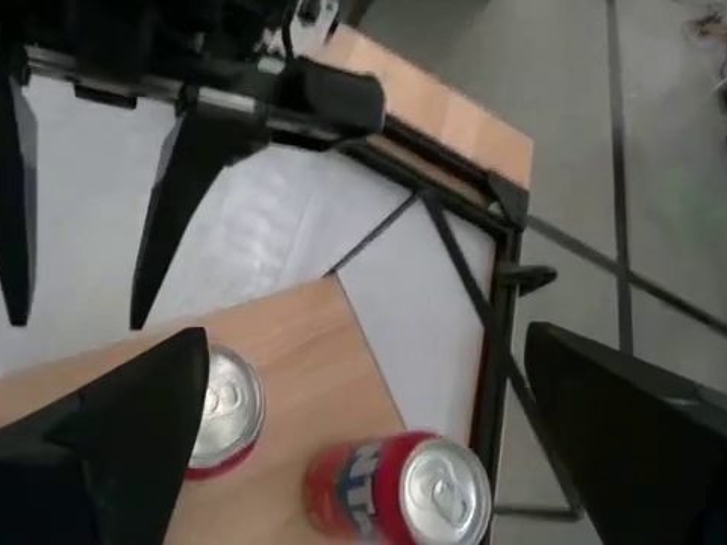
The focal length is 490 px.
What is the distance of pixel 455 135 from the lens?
0.628 meters

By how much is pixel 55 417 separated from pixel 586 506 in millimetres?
89

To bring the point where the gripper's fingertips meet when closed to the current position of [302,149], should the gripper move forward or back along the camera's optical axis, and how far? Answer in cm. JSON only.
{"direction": "forward", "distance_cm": 8.9}

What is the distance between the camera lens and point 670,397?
3.13 inches

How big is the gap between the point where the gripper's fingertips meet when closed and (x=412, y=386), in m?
0.372

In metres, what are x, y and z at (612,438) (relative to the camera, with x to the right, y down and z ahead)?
(0.041, 0.028, 0.086)

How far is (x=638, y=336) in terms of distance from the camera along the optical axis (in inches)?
76.61

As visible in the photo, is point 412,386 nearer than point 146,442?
No

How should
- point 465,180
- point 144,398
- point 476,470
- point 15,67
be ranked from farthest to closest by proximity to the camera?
point 465,180 → point 476,470 → point 15,67 → point 144,398

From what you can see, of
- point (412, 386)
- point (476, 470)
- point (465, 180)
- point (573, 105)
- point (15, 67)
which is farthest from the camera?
point (573, 105)

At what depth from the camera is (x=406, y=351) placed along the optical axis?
1.570ft

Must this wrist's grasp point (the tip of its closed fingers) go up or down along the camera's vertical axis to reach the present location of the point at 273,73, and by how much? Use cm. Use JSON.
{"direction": "up", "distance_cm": 8.8}

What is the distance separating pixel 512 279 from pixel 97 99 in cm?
46.9

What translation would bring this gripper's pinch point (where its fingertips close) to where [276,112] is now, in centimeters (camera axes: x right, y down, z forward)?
(-3.1, -7.4, 5.9)

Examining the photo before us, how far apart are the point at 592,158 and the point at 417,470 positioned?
2.344 m

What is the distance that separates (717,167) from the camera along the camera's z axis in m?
2.783

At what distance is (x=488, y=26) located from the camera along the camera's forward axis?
2.364 meters

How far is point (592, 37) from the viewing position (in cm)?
277.9

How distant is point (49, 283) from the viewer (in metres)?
0.347

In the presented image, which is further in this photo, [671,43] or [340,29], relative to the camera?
[671,43]

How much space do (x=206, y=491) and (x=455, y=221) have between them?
0.383 m

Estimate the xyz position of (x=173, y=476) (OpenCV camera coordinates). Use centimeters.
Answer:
(-3.3, 3.5, 8.2)

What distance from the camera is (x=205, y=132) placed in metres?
0.154

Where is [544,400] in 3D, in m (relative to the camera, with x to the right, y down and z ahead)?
(0.037, 0.026, 0.104)

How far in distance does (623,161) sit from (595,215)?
45.9cm

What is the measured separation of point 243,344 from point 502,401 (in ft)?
0.891

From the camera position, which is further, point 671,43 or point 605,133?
point 671,43
